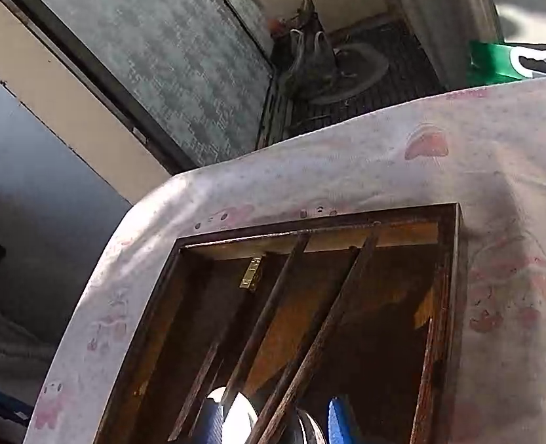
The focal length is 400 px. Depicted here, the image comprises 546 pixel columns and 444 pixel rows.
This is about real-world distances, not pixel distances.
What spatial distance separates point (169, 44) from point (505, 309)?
1093 millimetres

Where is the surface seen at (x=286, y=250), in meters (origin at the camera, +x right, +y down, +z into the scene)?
(0.007, 0.016, 0.226)

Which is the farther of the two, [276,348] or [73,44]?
[73,44]

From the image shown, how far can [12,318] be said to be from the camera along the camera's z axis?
1012 millimetres

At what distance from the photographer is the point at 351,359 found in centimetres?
16.6

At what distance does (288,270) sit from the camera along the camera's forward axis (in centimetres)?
21.9

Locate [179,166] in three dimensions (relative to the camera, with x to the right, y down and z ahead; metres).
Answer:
(-0.210, -0.130, 0.899)

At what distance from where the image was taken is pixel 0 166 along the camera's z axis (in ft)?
2.00

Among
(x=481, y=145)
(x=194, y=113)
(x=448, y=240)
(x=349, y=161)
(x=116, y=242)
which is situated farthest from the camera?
(x=194, y=113)

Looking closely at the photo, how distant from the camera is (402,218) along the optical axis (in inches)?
7.17

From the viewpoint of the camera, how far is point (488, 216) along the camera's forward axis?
0.602 ft

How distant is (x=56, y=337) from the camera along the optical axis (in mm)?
1095

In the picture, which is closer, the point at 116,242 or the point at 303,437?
the point at 303,437

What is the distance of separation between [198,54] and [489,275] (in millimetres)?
1169

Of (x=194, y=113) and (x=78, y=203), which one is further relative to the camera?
(x=194, y=113)

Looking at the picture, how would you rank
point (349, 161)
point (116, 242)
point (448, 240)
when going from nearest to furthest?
1. point (448, 240)
2. point (349, 161)
3. point (116, 242)

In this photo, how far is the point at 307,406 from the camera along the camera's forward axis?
0.525 feet

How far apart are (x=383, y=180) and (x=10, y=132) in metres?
0.60

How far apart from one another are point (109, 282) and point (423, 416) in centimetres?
30.3

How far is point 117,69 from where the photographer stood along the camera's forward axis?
80.1 cm

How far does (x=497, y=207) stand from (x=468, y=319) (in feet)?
0.21

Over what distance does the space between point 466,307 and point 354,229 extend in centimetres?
6.6

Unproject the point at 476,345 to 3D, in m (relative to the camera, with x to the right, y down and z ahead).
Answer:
(0.087, 0.049, 0.148)
